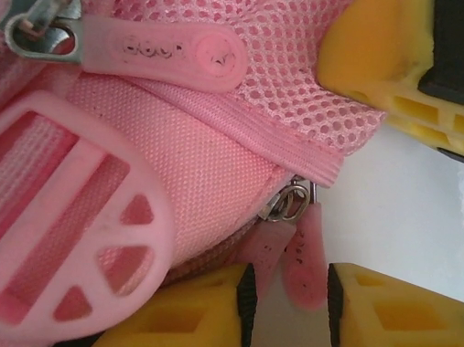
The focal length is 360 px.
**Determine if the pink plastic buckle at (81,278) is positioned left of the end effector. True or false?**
True

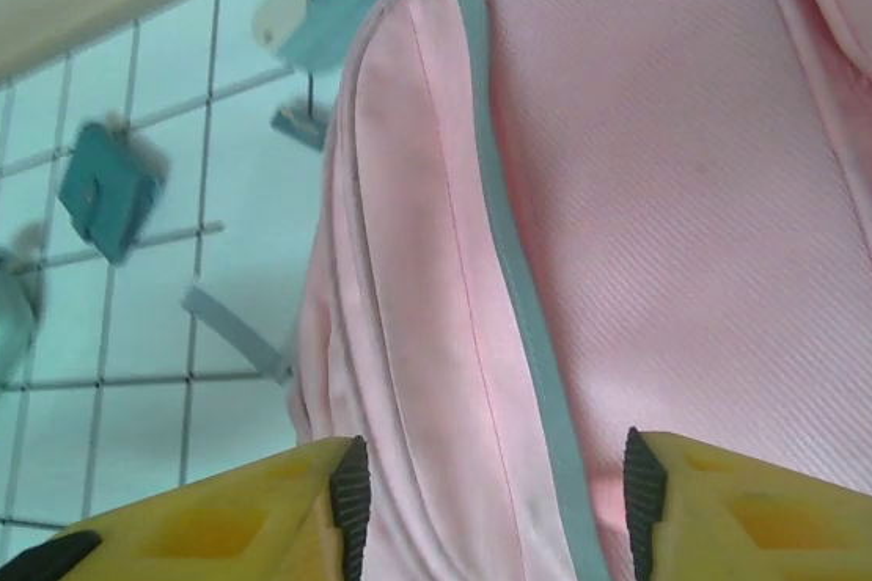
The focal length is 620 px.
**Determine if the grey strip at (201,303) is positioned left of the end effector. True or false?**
True

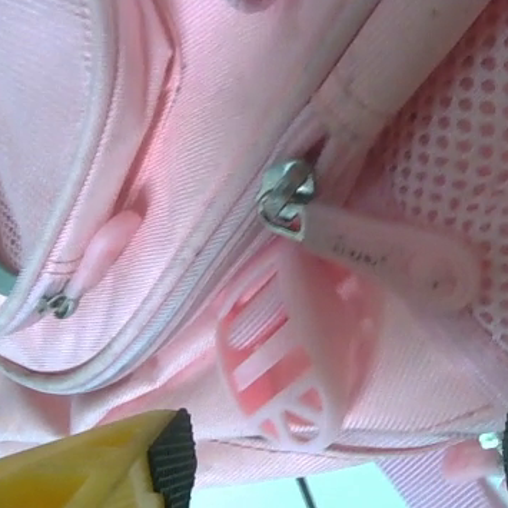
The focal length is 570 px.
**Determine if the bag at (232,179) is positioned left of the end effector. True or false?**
True

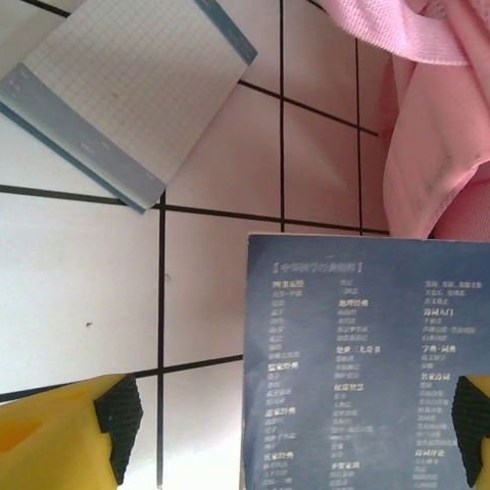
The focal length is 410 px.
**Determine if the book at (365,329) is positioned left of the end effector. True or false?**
False

